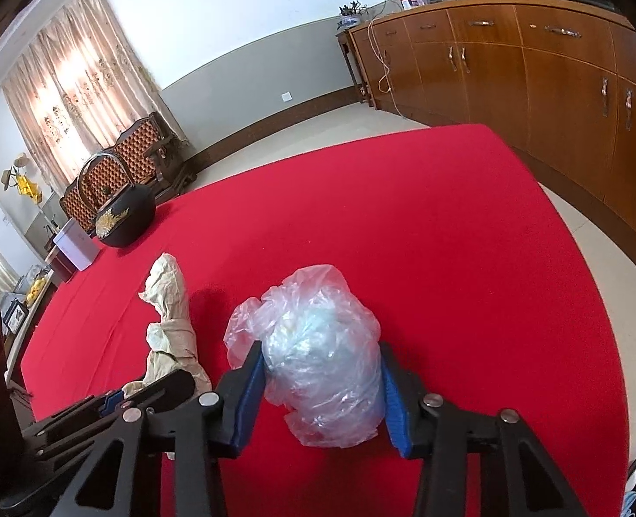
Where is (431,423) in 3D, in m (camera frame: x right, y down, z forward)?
(0.034, 0.049, 0.064)

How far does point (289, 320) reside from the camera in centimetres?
10.0

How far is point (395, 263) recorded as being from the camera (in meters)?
0.167

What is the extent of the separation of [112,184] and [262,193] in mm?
2803

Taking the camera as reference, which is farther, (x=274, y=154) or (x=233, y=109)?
(x=233, y=109)

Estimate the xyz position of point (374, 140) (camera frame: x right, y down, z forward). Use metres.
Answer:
(0.074, -0.158, 0.328)

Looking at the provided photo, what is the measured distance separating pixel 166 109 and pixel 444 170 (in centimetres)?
273.2

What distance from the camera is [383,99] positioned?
179.9 centimetres

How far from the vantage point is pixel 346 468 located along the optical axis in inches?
3.59

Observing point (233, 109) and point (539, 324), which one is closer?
point (539, 324)

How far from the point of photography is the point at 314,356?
0.089 m

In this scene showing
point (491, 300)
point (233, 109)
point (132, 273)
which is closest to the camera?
point (491, 300)

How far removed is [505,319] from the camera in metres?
0.112

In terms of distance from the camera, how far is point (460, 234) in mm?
165

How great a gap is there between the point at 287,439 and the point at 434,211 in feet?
0.596

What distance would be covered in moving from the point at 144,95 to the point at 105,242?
2.445 meters

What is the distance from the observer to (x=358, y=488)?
8.2cm
